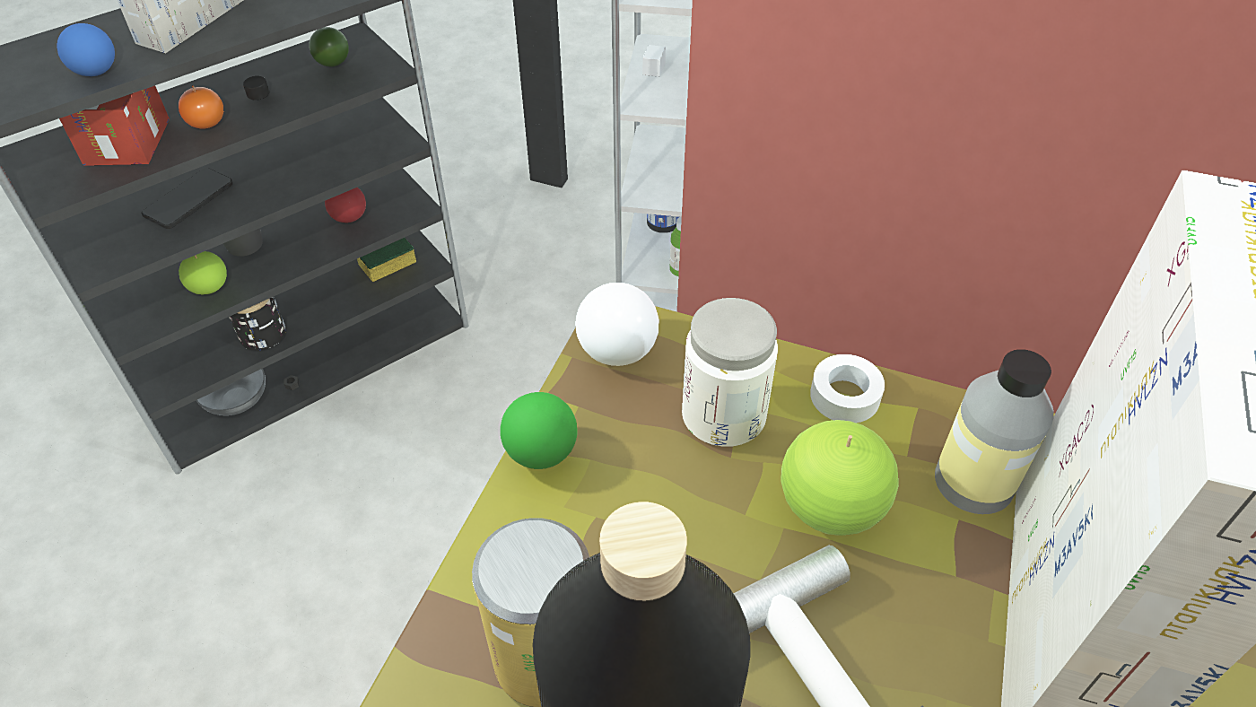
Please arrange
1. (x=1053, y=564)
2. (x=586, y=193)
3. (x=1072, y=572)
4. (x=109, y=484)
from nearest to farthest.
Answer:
(x=1072, y=572)
(x=1053, y=564)
(x=109, y=484)
(x=586, y=193)

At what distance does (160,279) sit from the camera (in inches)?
68.12

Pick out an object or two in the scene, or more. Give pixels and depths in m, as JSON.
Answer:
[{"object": "ball", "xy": [617, 324], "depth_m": 0.754}]

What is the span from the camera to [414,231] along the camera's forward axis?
1835 millimetres

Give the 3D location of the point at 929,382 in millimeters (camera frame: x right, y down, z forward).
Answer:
(243, 23, 789)

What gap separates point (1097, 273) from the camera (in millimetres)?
994

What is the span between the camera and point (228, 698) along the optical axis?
1.551 metres

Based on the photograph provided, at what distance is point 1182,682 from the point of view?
1.579 feet

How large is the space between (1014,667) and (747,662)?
0.969 ft

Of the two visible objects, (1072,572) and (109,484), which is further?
(109,484)

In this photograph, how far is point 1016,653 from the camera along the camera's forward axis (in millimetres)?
606

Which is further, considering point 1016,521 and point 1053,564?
point 1016,521

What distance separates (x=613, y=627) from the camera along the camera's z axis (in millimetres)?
352

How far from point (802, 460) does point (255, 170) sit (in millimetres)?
1342

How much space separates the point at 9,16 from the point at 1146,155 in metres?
3.198

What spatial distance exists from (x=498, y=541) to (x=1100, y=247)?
2.345 feet

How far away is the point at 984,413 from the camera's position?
64.6 cm

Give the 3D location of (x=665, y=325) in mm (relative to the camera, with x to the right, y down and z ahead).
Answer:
(32, -24, 832)
